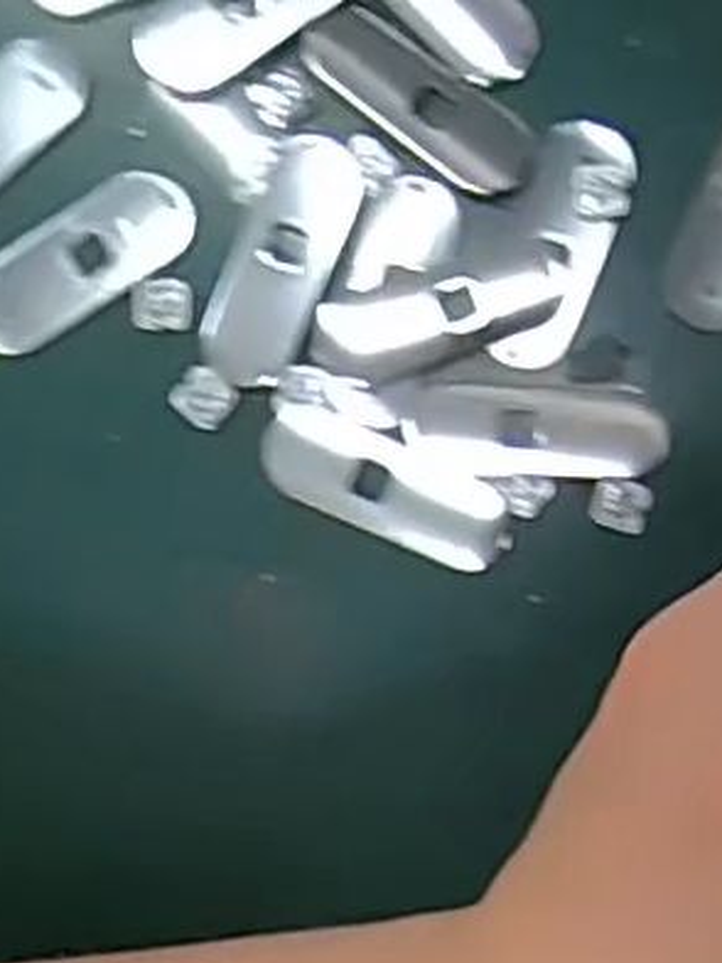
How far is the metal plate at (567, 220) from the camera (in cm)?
27.4
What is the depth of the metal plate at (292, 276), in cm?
27.7
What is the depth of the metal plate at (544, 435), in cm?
27.5
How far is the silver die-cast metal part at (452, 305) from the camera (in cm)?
27.4
